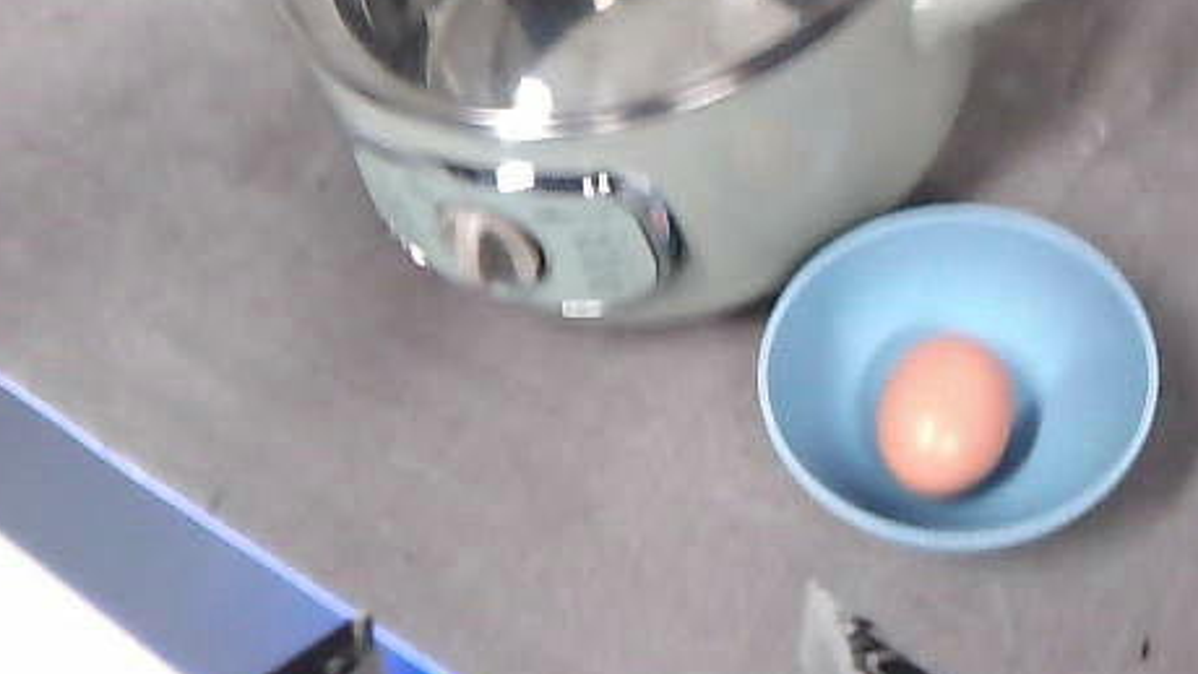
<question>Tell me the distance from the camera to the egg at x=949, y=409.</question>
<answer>I'd say 15.0 in.</answer>
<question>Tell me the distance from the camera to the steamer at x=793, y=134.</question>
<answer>I'd say 14.3 in.</answer>
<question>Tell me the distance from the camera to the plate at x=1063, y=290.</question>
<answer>I'd say 15.3 in.</answer>
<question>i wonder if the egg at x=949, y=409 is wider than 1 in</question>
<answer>yes</answer>
